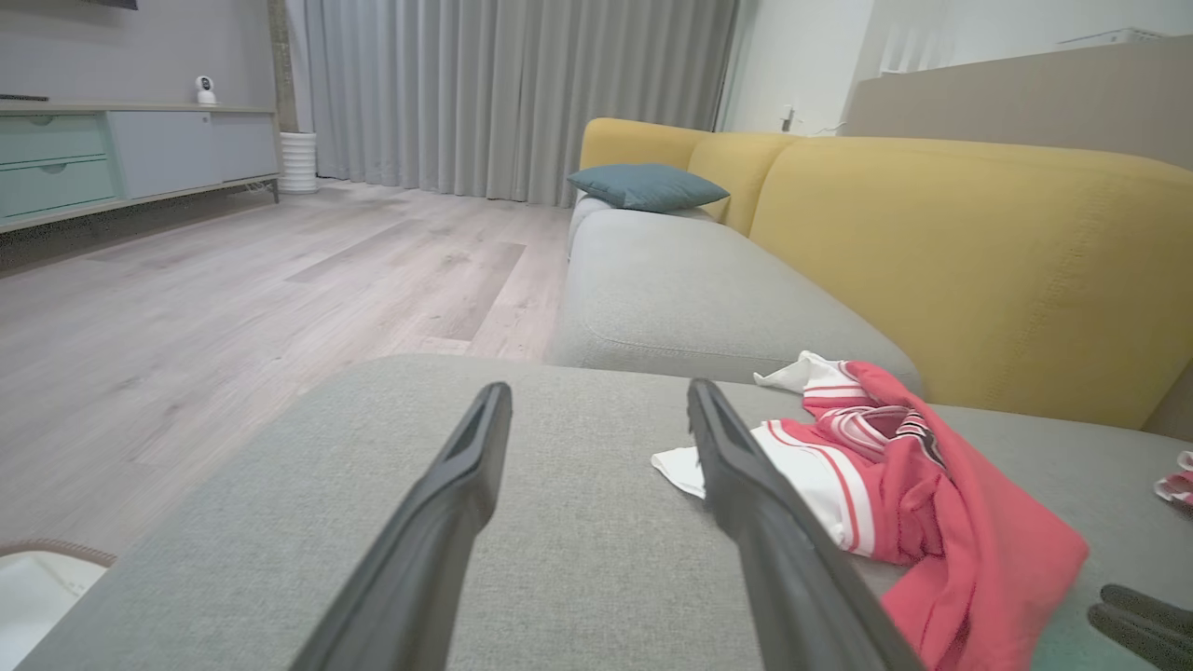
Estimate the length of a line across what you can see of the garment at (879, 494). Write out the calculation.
Real span ≈ 20.4 cm
Endpoints: (790, 419), (1040, 632)
Apparent span = √((1040 − 790)² + (632 − 419)²) = 328 px
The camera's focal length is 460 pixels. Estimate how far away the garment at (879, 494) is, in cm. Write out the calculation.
Distance from the camera = focal length × real span / apparent span = 460 × 20.4 / 328 = 28.6 cm
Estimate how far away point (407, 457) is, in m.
0.320
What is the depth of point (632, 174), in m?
1.750
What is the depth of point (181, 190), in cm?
189.5
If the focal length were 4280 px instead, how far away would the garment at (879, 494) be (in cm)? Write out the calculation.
Distance from the camera = focal length × real span / apparent span = 4280 × 20.4 / 328 = 266.2 cm
